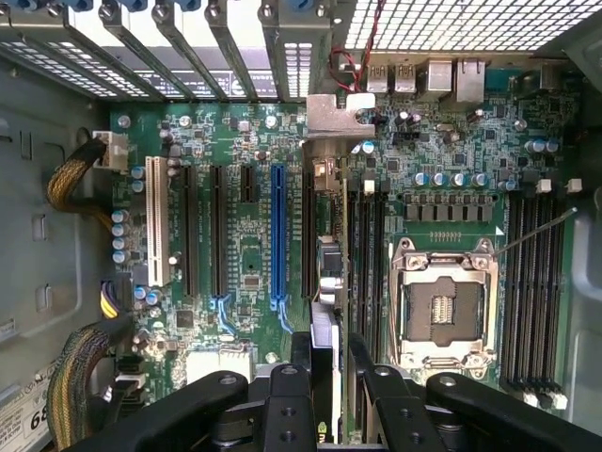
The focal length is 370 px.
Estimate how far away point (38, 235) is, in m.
0.195
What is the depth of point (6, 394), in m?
0.174
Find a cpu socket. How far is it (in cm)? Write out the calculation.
Position in the image: (444, 292)
Edge pixels: (391, 307), (496, 308)
Apparent size = sqrt((496 - 391)**2 + (308 - 307)**2) = 105 px
Actual size ~ 7.5 cm
Distance from the camera = focal length * actual size / apparent size = 370 * 7.5 / 105 = 26.4 cm
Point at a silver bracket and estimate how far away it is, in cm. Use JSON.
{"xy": [176, 40], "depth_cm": 15.4}
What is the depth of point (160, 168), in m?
0.240
